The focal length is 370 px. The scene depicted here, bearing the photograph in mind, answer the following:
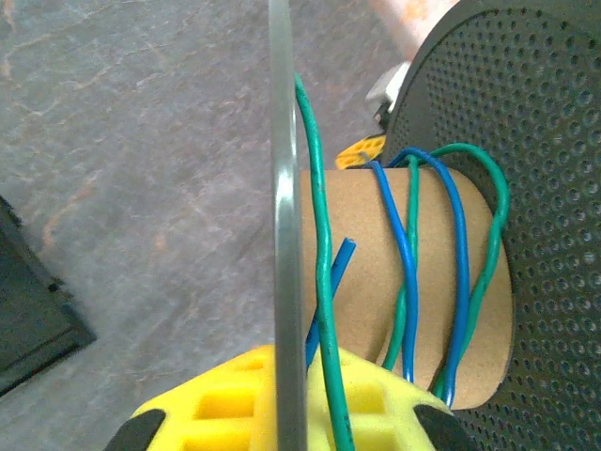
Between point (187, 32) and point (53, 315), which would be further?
point (187, 32)

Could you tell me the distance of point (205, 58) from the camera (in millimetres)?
520

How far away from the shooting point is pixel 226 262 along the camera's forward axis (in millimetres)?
460

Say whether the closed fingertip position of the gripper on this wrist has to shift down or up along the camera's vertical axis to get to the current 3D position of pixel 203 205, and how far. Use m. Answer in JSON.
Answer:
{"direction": "up", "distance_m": 0.061}

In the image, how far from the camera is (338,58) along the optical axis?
62.4 cm

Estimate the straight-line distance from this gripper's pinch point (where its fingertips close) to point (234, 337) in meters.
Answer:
0.368

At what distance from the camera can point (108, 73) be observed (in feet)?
1.507

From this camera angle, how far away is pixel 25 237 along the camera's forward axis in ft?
1.250

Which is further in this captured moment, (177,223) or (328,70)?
(328,70)

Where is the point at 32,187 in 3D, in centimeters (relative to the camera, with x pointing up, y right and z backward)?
(4.2, -28.4, -39.5)

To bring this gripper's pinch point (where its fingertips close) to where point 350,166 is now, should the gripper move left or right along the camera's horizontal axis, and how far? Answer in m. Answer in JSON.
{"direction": "right", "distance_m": 0.052}

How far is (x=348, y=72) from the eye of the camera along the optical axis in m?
0.626

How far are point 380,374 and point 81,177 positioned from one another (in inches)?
17.32

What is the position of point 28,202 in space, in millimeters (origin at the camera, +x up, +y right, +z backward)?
(25, -285, -390)

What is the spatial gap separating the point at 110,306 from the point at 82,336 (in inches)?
2.18

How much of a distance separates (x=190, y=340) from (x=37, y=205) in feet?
0.724

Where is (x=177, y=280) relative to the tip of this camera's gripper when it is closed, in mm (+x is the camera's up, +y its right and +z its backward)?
(-28, -139, -337)

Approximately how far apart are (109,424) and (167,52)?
0.456 metres

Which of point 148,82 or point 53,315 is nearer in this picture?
point 53,315

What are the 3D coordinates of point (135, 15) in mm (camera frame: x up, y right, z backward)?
(285, -217, -494)

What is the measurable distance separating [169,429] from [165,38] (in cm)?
55.3

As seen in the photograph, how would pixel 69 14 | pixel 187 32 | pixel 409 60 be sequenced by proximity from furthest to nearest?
pixel 409 60, pixel 187 32, pixel 69 14

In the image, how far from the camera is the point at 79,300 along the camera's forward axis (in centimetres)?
38.6

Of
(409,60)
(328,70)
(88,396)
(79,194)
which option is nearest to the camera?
(88,396)

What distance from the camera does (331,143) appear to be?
57.1 centimetres

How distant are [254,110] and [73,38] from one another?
0.238 m

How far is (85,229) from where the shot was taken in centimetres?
40.5
